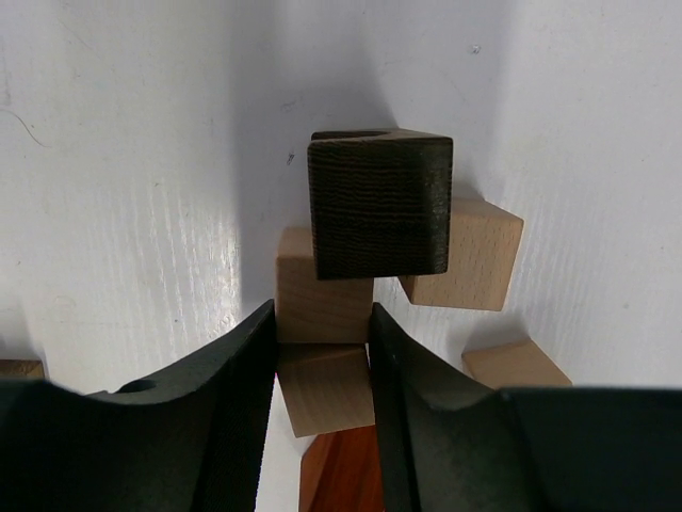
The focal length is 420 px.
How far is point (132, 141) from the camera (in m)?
0.14
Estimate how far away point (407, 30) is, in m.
0.13
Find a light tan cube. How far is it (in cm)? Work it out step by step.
Location: (318, 312)
Endpoints: (277, 285), (372, 285)
Span in pixels = 372 - 277 = 95 px
True span ≈ 2.8 cm
Depth = focal length · true span / span in pixels = 420 · 2.8 / 95 = 12.4 cm
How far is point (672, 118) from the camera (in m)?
0.14
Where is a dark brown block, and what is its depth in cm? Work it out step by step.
Location: (379, 181)
Endpoints: (311, 206), (449, 200)
Span in pixels = √((449 - 311)² + (206 - 200)²) = 138 px
True span ≈ 2.9 cm
Depth = focal length · true span / span in pixels = 420 · 2.9 / 138 = 8.8 cm
